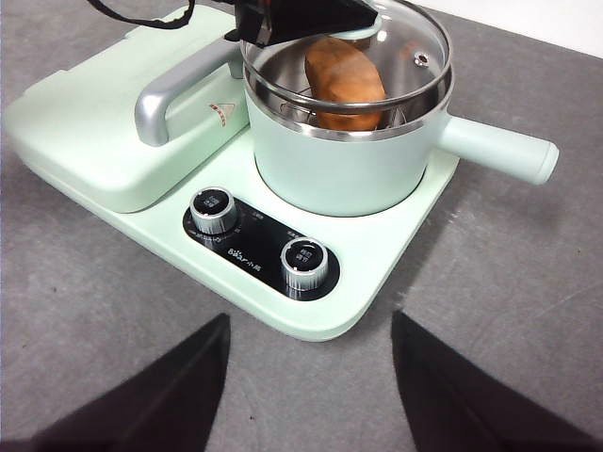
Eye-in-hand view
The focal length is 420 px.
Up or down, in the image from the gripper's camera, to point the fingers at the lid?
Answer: up
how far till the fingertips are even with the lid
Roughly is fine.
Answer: around 24 centimetres
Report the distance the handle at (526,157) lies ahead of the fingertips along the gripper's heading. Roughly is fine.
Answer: around 19 centimetres
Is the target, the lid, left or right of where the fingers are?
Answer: right
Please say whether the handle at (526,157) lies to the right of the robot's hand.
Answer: yes
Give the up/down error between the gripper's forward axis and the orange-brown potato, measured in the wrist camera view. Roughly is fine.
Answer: 6 centimetres up
